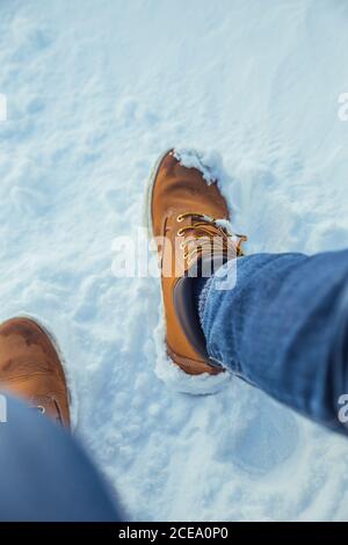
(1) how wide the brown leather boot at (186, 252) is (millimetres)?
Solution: 105
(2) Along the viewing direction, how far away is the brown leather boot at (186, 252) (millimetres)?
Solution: 920
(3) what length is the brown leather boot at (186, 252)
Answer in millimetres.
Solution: 290
